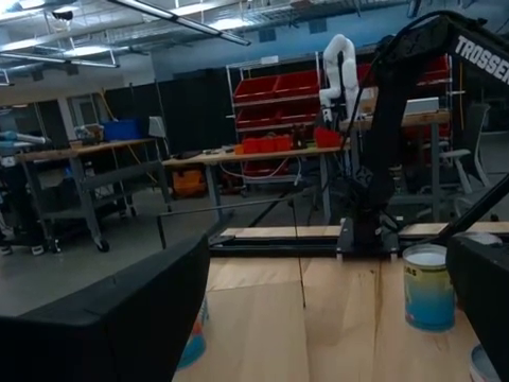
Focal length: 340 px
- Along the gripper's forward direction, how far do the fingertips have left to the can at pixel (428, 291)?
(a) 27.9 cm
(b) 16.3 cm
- (a) 27.9 cm
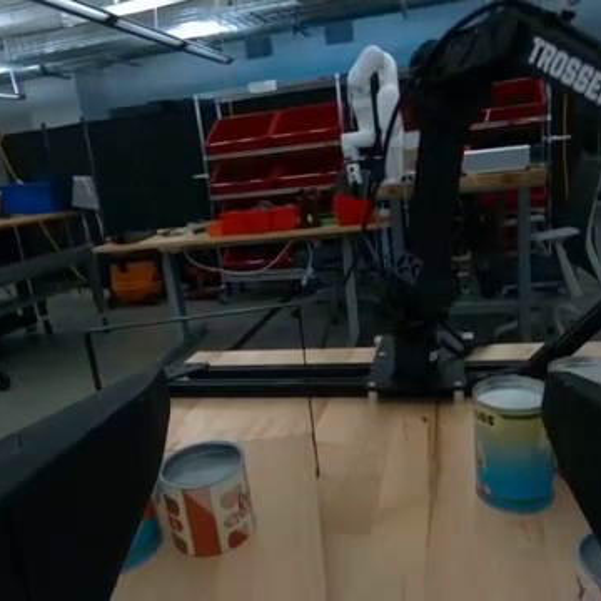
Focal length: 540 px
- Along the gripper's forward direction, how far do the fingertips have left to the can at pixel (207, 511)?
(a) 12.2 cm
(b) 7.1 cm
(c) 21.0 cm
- (c) 21.0 cm
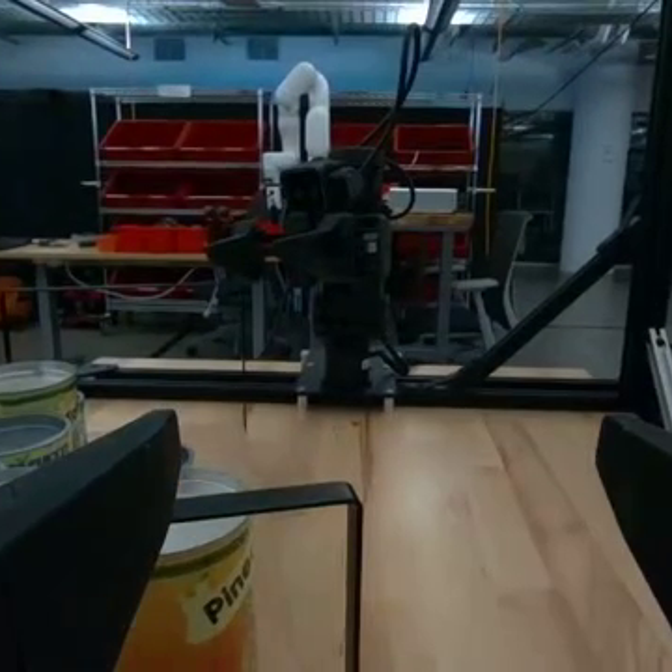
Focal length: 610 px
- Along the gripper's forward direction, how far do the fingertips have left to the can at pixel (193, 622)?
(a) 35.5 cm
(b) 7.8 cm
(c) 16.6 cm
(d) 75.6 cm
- (b) 7.8 cm
